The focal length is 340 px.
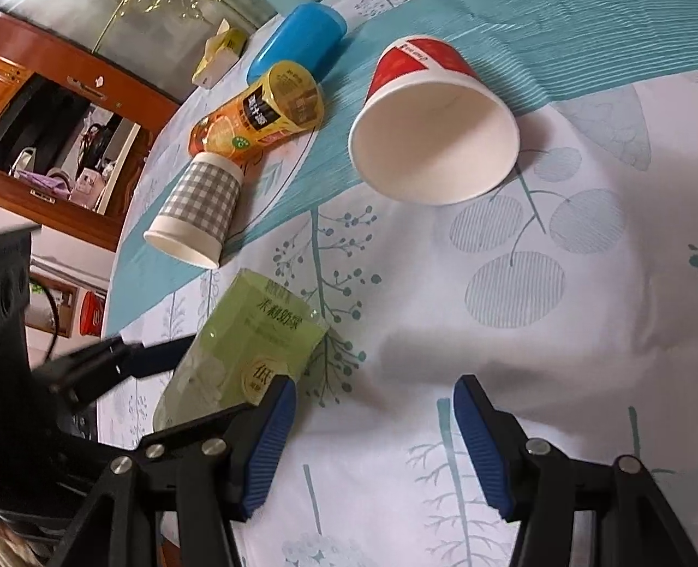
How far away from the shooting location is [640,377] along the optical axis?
3.32 inches

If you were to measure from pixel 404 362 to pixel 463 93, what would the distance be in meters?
0.119

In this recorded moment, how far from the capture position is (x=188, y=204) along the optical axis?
23.7 centimetres

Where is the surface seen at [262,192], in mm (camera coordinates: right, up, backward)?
(-74, 77, -270)

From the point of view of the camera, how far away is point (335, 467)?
0.502ft

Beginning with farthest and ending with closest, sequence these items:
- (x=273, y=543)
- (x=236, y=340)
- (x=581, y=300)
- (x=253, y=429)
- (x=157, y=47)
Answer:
1. (x=157, y=47)
2. (x=273, y=543)
3. (x=236, y=340)
4. (x=581, y=300)
5. (x=253, y=429)

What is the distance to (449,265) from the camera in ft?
0.489

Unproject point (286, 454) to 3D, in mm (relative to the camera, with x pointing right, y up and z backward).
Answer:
(-38, -99, -175)

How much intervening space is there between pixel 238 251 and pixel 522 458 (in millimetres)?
250

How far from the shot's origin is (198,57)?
2.057ft

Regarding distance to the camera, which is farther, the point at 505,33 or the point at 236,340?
the point at 505,33

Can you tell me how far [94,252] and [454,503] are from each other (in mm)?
1767

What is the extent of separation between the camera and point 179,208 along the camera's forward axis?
234 mm

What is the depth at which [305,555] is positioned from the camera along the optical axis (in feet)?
0.480

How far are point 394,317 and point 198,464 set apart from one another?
0.112 m

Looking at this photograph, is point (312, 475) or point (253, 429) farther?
point (312, 475)

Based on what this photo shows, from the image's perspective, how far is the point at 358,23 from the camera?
0.285 m

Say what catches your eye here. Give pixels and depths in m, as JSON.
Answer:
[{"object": "red paper cup", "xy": [429, 120], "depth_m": 0.132}, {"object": "tissue box", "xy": [220, 55], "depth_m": 0.496}, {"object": "checked paper cup", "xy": [198, 207], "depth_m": 0.240}]
